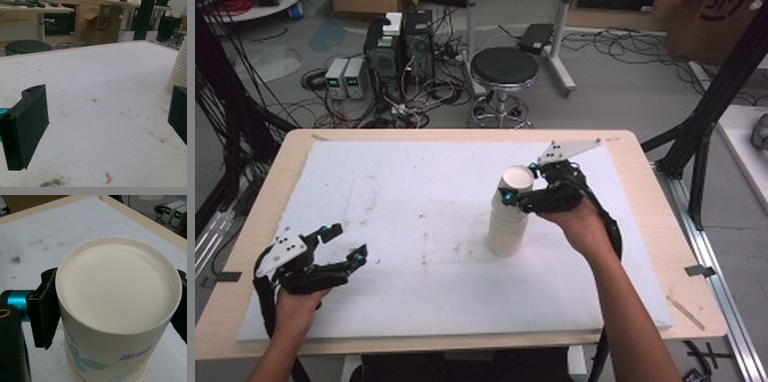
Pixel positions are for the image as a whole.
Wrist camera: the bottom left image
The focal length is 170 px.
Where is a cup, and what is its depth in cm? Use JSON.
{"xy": [116, 297], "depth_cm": 8.4}
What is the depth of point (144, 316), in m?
0.078
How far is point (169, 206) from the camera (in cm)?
159.6
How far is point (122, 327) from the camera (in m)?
0.075
